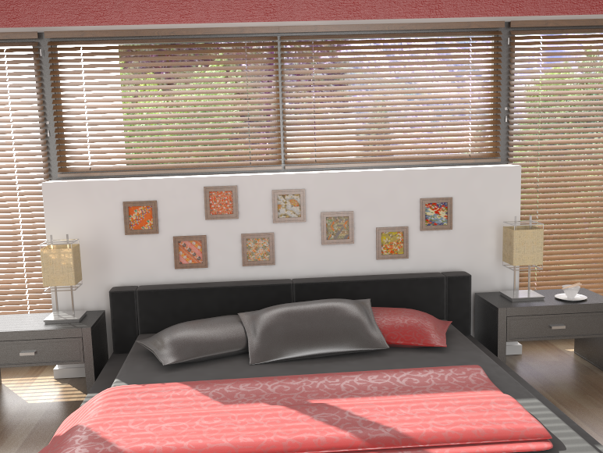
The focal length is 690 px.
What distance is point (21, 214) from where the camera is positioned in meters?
4.36

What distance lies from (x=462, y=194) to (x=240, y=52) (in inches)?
65.0

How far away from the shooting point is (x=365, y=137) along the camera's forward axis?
4.48m

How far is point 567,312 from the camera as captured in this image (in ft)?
13.0

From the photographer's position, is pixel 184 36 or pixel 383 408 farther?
pixel 184 36

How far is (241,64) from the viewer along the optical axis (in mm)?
4413

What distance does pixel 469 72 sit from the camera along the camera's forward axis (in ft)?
14.9

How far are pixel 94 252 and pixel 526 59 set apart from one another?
298 centimetres

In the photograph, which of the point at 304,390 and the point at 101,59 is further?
the point at 101,59

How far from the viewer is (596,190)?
471 centimetres

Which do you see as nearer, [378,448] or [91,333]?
[378,448]

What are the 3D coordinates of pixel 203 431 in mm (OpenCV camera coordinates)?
(-359, 747, 2495)

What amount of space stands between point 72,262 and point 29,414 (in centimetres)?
84

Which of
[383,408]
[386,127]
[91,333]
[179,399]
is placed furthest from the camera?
[386,127]

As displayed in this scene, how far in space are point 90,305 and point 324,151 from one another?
175 cm

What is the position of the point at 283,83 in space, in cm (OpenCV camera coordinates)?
(-11, -90, 439)

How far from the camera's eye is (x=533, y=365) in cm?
422

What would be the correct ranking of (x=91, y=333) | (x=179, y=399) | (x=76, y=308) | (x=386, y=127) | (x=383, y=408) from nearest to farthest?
(x=383, y=408) < (x=179, y=399) < (x=91, y=333) < (x=76, y=308) < (x=386, y=127)

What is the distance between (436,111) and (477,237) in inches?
33.8

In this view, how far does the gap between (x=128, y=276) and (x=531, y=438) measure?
102 inches

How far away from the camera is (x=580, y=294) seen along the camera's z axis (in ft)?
13.6

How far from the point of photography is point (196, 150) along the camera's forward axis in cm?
438

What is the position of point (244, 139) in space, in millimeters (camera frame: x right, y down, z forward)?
(-364, -554, 4428)
